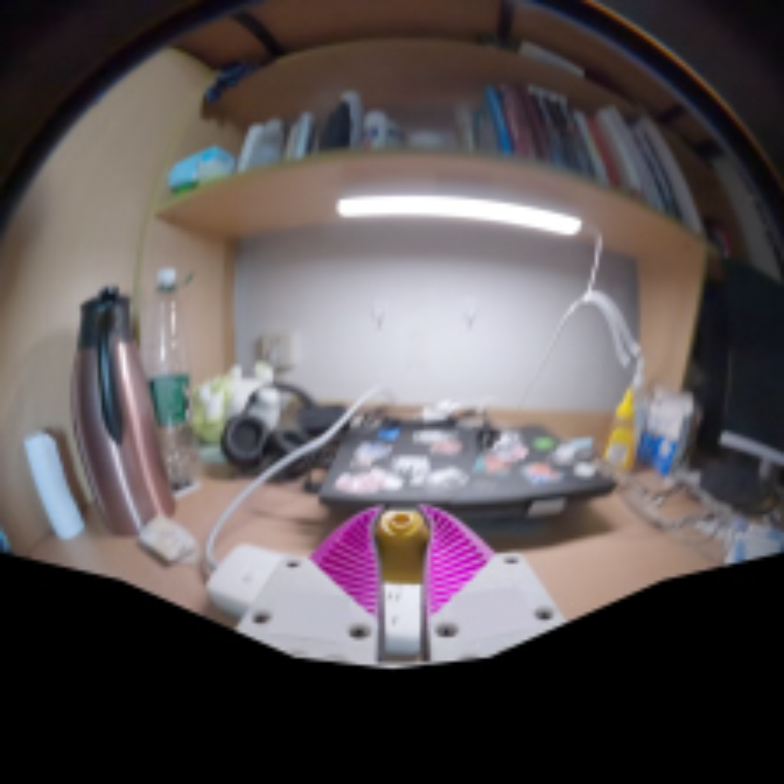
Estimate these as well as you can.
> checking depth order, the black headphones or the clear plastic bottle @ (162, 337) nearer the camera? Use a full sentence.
Weighing the black headphones against the clear plastic bottle @ (162, 337) for camera distance, the nearer is the clear plastic bottle.
